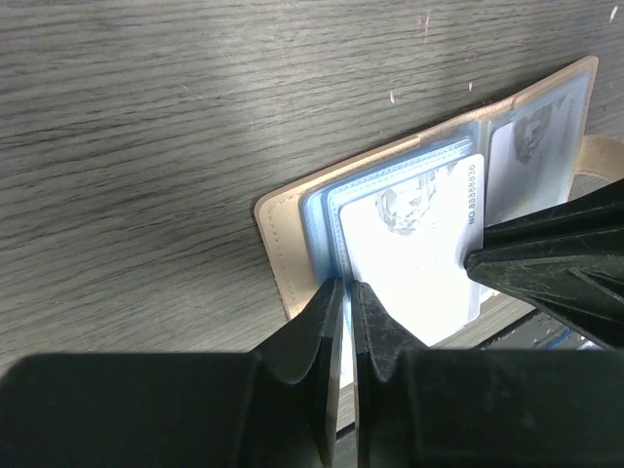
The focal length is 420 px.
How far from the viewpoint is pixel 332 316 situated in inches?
4.38

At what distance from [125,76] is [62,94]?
12 mm

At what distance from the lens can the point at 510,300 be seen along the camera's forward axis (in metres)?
0.254

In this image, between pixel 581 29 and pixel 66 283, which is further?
pixel 581 29

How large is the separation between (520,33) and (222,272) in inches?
5.06

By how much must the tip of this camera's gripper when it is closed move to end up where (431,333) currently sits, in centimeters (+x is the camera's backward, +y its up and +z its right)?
(-3.6, -2.6, 4.3)

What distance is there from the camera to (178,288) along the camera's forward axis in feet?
0.409

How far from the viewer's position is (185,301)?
12.8 cm

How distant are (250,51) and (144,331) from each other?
0.272 ft

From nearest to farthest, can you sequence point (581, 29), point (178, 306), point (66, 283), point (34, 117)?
point (34, 117), point (66, 283), point (178, 306), point (581, 29)

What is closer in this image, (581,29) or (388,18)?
(388,18)

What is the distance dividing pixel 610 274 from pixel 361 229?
0.089m

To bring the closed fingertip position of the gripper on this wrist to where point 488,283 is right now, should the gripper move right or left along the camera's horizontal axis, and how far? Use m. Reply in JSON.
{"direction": "right", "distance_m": 0.058}

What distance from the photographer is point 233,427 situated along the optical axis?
3.7cm

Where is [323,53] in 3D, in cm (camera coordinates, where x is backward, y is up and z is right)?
(-10.9, 4.7, 0.3)

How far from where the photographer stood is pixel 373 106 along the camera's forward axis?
0.125m

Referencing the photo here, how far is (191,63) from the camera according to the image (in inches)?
3.76

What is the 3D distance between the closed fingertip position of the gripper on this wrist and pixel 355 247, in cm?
1.7

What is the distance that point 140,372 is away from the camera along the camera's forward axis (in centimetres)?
3.4

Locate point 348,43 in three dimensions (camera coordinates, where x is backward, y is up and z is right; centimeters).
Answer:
(-11.1, 5.0, 1.0)

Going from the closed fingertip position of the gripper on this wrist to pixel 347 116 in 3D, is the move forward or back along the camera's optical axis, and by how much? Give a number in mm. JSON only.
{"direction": "back", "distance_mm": 26}

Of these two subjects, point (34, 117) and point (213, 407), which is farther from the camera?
point (34, 117)

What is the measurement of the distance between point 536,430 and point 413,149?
0.120 metres

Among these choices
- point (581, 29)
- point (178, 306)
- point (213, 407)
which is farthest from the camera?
point (581, 29)

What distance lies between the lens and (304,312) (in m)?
0.108

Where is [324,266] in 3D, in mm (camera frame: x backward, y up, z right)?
(-142, -11, 4)

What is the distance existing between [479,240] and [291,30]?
0.357ft
